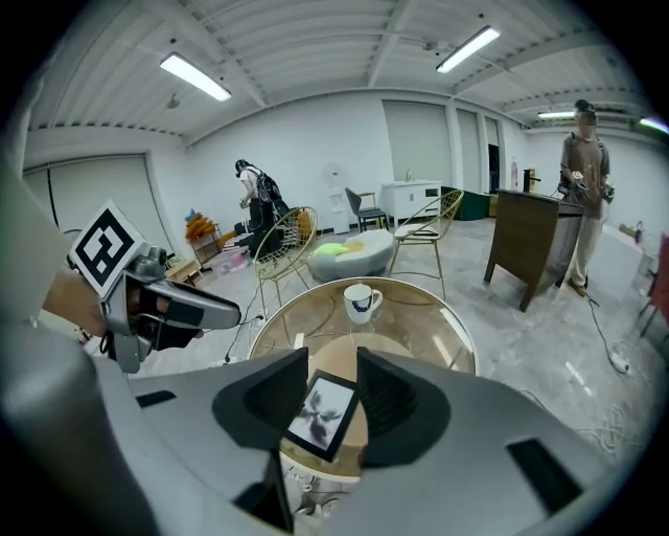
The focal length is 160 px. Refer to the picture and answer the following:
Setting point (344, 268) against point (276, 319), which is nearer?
point (276, 319)

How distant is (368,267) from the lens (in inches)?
47.12

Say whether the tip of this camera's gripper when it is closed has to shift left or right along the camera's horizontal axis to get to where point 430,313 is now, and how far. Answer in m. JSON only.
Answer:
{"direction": "right", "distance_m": 0.325}

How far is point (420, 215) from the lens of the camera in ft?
8.477

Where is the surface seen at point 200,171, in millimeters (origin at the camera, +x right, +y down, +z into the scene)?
(-2785, -2141, 2381)

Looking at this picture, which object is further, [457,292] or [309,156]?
[309,156]

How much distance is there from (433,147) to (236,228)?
14.784 ft

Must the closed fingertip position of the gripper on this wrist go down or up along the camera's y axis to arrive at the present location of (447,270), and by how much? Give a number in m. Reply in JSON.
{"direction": "up", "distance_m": 0.076}

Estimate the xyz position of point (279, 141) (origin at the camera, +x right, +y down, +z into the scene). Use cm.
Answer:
(-96.9, -239.4, 231.0)

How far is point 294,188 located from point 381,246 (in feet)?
7.662

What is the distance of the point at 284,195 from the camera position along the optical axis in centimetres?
277.8

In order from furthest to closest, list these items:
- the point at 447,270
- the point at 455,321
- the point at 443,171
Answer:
1. the point at 443,171
2. the point at 447,270
3. the point at 455,321

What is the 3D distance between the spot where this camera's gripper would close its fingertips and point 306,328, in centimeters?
55.2

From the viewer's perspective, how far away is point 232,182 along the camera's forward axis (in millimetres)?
2591

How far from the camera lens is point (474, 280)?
3.530 feet

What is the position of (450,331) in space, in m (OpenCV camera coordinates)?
(0.337, 0.168, 0.378)

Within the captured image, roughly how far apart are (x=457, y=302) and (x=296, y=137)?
3.343m

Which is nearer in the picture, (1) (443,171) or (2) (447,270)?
(2) (447,270)

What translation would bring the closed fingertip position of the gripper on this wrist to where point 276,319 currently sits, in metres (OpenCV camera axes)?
(-0.187, 0.109, 0.410)

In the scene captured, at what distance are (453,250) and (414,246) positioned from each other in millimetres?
469

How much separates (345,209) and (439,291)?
2177 mm

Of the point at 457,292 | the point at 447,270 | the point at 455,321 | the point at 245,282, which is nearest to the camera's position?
the point at 455,321

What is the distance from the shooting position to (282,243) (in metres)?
2.558

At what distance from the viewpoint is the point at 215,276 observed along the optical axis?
226.4 cm

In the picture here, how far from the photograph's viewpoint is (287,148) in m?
2.377

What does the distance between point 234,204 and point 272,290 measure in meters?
2.467

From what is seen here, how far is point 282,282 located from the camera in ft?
5.416
